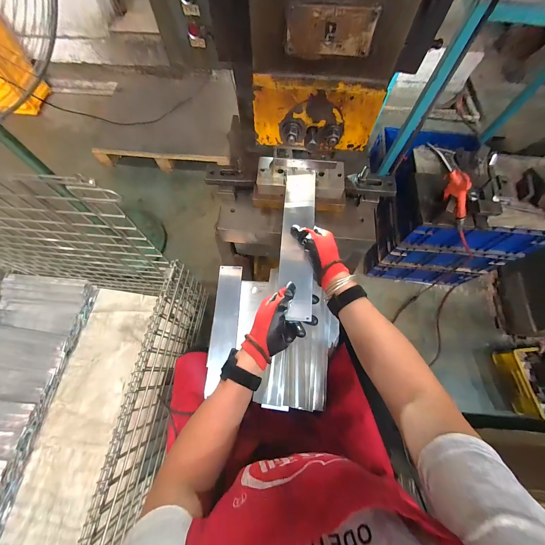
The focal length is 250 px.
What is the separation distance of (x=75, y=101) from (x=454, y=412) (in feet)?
8.070

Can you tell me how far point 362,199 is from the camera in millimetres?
560

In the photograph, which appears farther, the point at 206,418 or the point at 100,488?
the point at 100,488

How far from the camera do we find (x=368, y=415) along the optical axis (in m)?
0.461

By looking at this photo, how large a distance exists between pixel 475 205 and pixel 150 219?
136.7 centimetres

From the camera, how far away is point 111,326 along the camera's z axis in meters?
1.000

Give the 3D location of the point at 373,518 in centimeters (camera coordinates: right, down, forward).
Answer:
(9.0, 22.0, 22.0)

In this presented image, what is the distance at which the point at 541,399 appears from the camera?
96.4cm

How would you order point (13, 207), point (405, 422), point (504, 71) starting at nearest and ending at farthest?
point (405, 422) → point (13, 207) → point (504, 71)

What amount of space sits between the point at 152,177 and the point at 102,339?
2.728 ft

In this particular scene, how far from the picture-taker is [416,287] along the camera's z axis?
1226 millimetres

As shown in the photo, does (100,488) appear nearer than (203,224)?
Yes

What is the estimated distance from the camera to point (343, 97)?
31.1 centimetres

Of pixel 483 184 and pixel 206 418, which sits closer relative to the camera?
pixel 206 418

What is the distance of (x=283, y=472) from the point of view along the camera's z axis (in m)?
0.272

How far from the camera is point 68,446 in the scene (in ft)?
2.791

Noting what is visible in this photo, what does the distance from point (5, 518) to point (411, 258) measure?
1.650 metres

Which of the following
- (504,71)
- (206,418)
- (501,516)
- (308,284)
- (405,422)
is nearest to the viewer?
(501,516)

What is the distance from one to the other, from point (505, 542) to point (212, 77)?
5.125 ft

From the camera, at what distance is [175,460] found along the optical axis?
12.41 inches

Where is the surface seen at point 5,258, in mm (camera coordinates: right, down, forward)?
(-945, -51, 869)

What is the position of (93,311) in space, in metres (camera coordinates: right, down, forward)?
(-0.748, 0.163, 1.029)

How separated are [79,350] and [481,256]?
1614 mm
